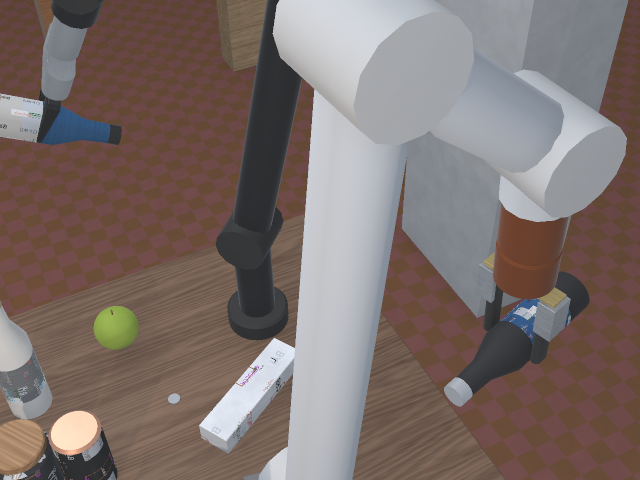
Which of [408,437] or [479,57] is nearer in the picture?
[479,57]

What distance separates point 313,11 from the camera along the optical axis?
58.6 centimetres

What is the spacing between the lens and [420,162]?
2353mm

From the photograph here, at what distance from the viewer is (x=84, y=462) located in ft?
3.459

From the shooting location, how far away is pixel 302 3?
0.595 m

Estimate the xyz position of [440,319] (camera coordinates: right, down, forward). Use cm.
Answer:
(34.1, 22.5, 235.4)

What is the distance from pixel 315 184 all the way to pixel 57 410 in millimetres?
736

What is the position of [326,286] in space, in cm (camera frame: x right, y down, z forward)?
(0.6, 4.1, 72.6)

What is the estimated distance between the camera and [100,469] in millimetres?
1084

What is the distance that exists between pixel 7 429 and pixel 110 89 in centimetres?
231.6

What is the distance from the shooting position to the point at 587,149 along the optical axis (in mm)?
761

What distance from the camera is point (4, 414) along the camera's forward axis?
1.221 m

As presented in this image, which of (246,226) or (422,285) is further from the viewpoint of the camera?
(422,285)

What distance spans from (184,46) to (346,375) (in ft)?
9.325

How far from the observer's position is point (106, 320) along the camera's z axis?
1267 mm

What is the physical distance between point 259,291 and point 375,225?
0.603 metres

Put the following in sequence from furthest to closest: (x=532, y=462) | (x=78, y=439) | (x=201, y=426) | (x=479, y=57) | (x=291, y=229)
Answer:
(x=532, y=462) → (x=291, y=229) → (x=201, y=426) → (x=78, y=439) → (x=479, y=57)

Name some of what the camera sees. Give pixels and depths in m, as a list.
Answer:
- box [249, 396]: 1.197 m
- can [82, 447]: 1.040 m
